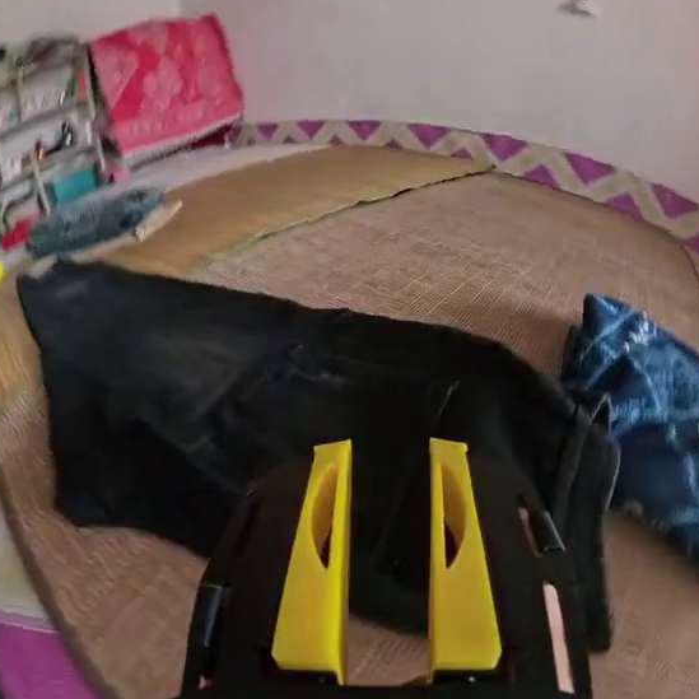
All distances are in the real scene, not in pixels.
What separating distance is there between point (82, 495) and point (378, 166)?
1.92 meters

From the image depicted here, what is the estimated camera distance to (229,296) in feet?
2.34

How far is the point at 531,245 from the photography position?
3.540 ft

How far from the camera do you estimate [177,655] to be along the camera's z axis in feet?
0.83

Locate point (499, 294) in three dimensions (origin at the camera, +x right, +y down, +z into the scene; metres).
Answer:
(0.339, -0.139, 0.802)

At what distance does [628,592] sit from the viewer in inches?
10.56

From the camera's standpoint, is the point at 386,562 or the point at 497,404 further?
the point at 497,404

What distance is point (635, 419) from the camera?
1.263ft

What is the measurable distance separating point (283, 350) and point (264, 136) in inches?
121.20

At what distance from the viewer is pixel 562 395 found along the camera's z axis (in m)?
0.39

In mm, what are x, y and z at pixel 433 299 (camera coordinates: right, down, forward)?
(176, -110, 770)

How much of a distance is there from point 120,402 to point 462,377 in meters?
0.50

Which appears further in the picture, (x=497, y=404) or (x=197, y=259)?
(x=197, y=259)

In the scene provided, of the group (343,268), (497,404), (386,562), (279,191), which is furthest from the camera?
(279,191)

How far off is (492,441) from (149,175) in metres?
3.12

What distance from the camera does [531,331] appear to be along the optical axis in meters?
0.69

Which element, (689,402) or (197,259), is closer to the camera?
(689,402)

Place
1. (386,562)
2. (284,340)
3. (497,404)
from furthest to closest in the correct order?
(284,340)
(497,404)
(386,562)

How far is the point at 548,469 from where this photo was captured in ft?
1.10

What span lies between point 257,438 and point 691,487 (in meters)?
0.56

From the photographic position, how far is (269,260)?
0.94 meters

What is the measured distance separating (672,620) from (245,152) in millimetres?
3285

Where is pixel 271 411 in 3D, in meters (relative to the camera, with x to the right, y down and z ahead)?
(-0.106, 0.081, 0.484)
